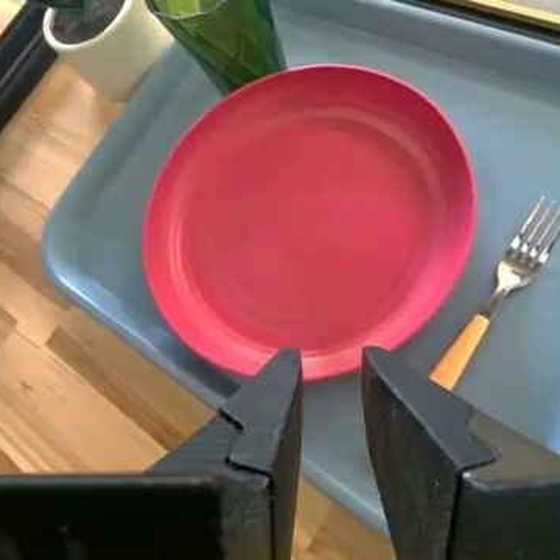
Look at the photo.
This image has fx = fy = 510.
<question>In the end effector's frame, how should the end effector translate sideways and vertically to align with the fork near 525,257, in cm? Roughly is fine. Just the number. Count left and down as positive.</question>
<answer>-15, 5</answer>
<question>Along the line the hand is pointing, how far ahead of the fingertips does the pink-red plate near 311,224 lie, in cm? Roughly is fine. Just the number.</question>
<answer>29</answer>
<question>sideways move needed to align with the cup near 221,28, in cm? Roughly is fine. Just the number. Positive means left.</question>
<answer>6</answer>
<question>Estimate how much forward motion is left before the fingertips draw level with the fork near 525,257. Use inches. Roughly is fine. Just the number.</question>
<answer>9</answer>
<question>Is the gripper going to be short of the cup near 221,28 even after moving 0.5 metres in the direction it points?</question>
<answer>no</answer>
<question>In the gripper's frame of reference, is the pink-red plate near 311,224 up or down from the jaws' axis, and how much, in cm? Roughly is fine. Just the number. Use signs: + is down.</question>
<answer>4</answer>
